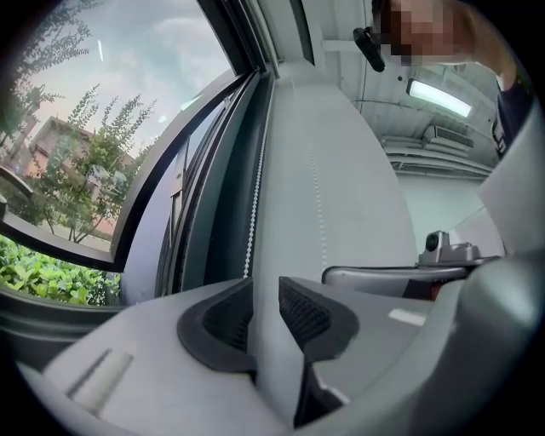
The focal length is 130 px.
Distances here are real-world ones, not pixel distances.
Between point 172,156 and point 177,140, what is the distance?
0.135 ft

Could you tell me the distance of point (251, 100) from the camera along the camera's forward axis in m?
0.28

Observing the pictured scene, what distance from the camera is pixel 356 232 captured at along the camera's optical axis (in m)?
0.15

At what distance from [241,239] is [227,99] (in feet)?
1.32

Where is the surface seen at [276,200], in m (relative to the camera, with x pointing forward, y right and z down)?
(0.202, 0.010, -0.025)

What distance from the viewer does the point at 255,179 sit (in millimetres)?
209

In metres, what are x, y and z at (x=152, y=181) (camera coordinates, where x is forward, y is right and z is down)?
(0.211, -0.246, -0.072)

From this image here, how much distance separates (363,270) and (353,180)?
0.15m

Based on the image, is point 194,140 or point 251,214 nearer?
point 251,214

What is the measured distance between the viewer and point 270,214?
0.20 meters

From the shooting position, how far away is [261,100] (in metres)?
0.29

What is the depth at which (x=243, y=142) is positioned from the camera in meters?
0.22

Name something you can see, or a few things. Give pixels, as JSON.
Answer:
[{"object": "chain", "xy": [254, 214]}]

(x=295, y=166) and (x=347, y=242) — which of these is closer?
(x=347, y=242)

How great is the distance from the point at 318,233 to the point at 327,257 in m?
0.03

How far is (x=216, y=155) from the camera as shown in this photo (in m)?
0.17

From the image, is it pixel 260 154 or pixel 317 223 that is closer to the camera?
pixel 317 223

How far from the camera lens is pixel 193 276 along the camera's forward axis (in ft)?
0.40
